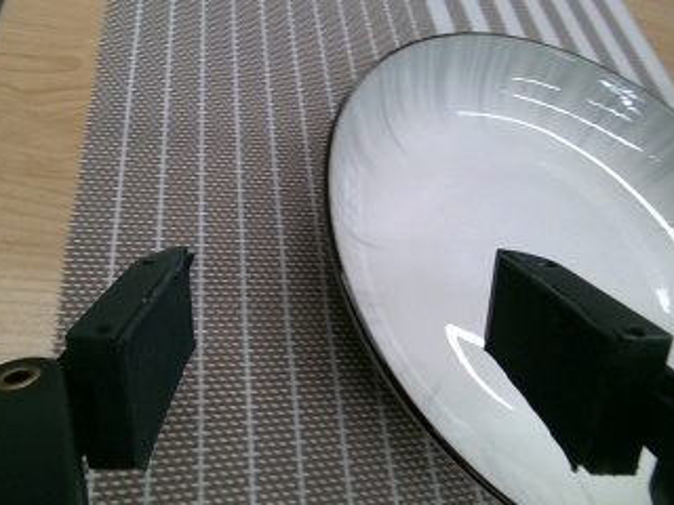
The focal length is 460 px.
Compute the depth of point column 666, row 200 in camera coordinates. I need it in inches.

7.8 inches.

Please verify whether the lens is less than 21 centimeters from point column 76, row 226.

Yes.

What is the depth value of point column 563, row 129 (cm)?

20.2 centimeters.

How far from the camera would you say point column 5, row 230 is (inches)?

4.8 inches.

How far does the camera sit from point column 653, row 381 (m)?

0.070 meters.

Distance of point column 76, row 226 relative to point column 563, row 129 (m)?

0.193 meters.

